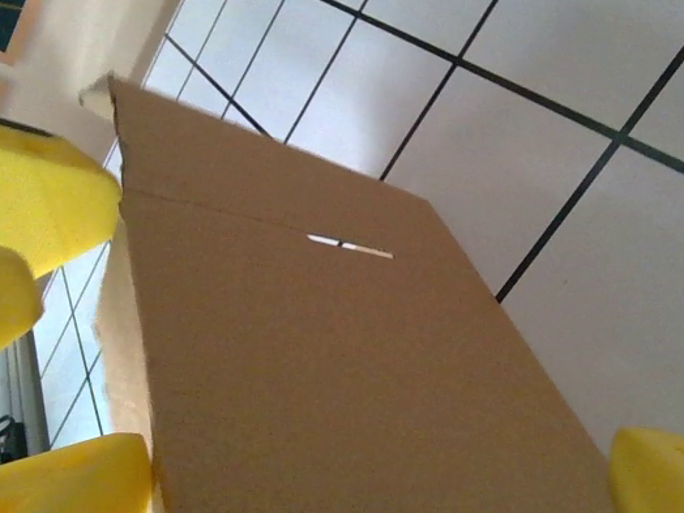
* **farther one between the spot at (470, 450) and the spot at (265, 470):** spot at (470, 450)
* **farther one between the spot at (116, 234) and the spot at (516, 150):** spot at (516, 150)
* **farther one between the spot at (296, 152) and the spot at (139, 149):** spot at (296, 152)
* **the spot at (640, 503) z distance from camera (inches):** 3.1
